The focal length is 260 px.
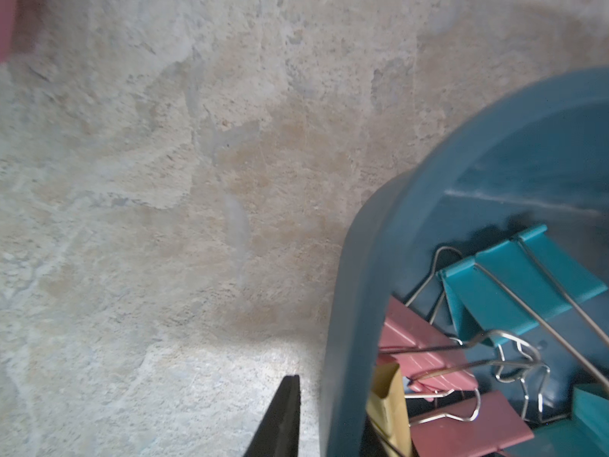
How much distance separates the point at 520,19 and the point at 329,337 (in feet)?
0.47

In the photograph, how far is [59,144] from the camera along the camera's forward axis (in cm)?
9.6

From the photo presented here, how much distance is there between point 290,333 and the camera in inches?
4.33

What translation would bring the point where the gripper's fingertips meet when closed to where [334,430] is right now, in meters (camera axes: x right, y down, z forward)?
(0.000, -0.005, -0.032)

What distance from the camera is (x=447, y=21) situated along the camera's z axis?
95 millimetres

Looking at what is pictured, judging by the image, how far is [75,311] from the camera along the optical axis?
0.346ft

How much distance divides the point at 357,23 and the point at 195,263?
0.10 m

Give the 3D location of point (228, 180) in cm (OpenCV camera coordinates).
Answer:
(-2.9, -1.7, 10.1)

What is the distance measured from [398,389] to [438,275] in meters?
0.05

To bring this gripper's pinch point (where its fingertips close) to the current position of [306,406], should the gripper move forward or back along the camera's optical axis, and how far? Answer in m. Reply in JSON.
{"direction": "forward", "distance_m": 0.021}

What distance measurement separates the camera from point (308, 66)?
9.6 cm

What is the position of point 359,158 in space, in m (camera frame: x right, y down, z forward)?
(0.022, -0.026, 0.102)

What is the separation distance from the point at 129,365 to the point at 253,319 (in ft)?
0.17

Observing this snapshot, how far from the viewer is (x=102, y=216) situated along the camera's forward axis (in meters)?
0.10

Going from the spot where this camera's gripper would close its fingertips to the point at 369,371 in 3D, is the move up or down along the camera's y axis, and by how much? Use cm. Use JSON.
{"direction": "up", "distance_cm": 2.0}

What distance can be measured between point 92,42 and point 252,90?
0.174ft

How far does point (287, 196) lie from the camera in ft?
0.34

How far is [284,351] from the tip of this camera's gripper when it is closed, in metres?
0.02

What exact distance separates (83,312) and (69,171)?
0.05 metres

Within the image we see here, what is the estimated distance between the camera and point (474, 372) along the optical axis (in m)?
0.11

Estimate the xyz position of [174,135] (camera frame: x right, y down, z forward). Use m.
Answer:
(-0.047, -0.032, 0.098)

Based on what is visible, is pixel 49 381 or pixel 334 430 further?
pixel 49 381

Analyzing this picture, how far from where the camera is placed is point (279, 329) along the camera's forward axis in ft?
0.36

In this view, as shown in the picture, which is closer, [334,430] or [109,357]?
[334,430]
